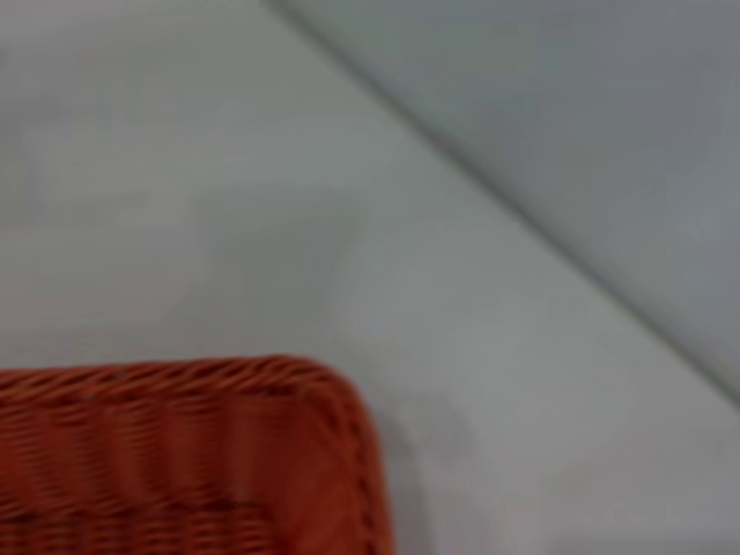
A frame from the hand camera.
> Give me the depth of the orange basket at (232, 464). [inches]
13.2 in
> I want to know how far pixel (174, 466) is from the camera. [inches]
13.0 in
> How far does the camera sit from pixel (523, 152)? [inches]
16.6 in
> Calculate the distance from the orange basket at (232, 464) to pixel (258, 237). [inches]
6.1 in
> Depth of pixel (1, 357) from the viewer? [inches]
15.0 in
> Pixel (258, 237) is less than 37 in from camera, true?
yes
